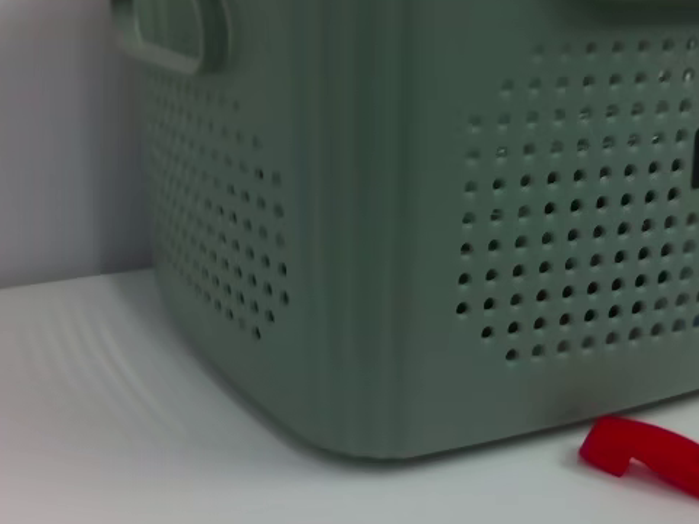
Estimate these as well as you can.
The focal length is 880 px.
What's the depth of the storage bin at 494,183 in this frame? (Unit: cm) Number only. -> 27.7
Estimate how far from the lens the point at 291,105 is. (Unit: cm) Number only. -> 26.8
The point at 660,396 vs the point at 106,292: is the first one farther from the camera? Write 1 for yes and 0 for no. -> 0
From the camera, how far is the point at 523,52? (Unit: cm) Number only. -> 26.4
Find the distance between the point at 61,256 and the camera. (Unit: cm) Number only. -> 49.0
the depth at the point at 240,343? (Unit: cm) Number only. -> 33.8
